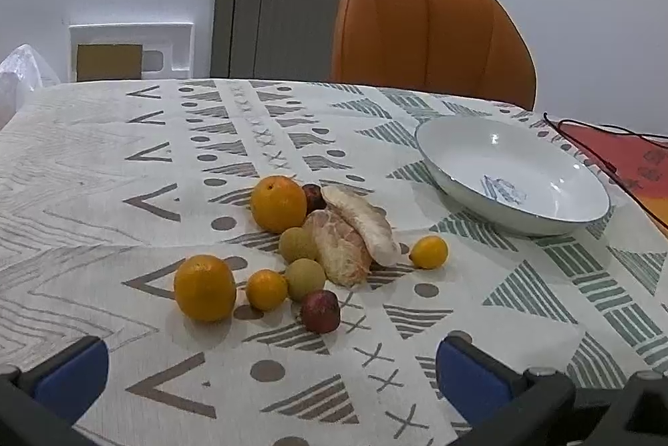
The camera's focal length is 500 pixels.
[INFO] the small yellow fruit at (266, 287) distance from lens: 29.3 centimeters
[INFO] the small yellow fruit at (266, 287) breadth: 2.5 centimeters
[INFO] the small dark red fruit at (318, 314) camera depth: 28.1 centimeters
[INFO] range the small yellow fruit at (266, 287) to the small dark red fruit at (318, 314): 3.5 centimeters
